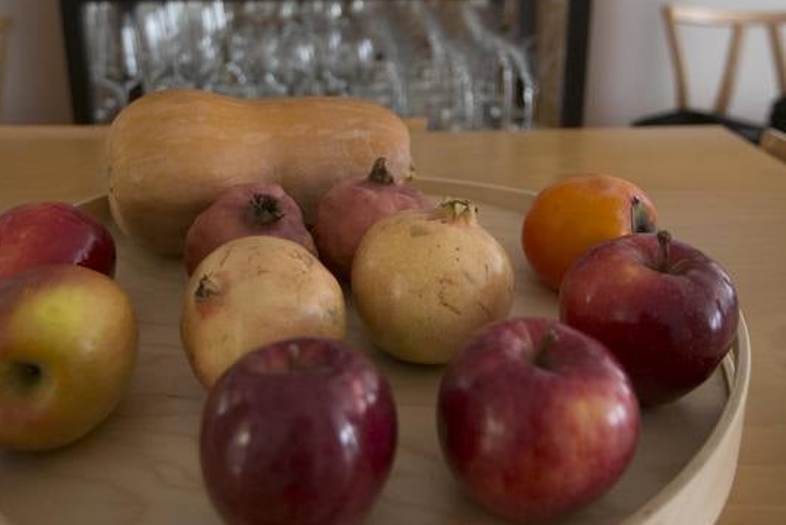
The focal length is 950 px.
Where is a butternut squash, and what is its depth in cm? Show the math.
Position in the image: (235, 149)
Endpoints: (107, 173), (405, 126)
Apparent size = sqrt((405 - 107)**2 + (173 - 126)**2) = 302 px
Real size ~ 20.8 cm
Distance = focal length * real size / apparent size = 950 * 20.8 / 302 = 65.4 cm
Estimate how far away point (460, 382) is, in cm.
38.3
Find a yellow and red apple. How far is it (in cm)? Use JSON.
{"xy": [44, 357], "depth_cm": 40.9}
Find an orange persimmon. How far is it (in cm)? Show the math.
Position in the image: (582, 220)
Endpoints: (523, 249), (642, 190)
Apparent size = sqrt((642 - 523)**2 + (249 - 190)**2) = 133 px
Real size ~ 7.9 cm
Distance = focal length * real size / apparent size = 950 * 7.9 / 133 = 56.4 cm
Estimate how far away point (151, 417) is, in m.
0.447
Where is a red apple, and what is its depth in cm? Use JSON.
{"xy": [297, 443], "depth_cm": 34.5}
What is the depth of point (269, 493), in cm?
34.4
